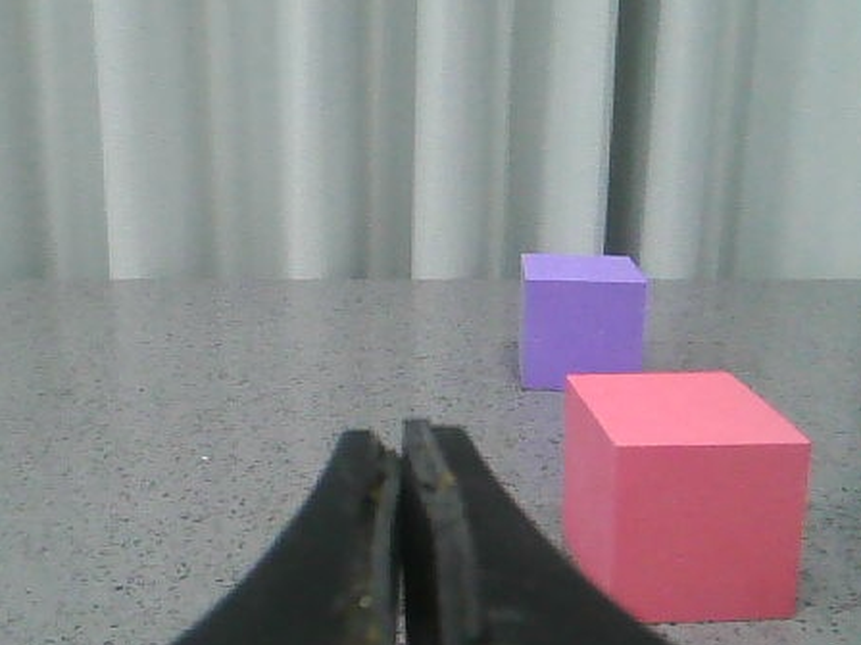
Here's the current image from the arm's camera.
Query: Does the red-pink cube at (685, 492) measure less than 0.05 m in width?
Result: no
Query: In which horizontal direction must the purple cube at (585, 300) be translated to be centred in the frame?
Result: left
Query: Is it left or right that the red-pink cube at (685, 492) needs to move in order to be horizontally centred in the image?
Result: left
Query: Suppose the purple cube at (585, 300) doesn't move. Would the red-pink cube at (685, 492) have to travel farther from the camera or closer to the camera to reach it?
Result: farther
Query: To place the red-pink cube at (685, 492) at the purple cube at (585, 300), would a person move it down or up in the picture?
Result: up
